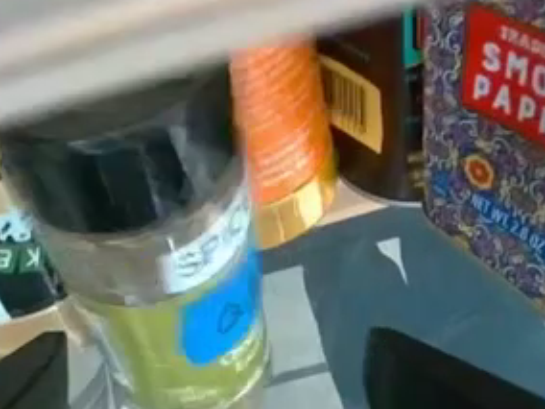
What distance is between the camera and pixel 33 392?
3.14 inches

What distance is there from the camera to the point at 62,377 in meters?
0.09

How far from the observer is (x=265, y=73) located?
144 millimetres

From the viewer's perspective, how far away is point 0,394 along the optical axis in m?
0.07

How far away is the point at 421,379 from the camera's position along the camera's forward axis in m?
0.09

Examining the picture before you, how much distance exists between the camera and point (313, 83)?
0.504ft

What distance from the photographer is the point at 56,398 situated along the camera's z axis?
0.296ft

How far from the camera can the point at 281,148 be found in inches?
6.11
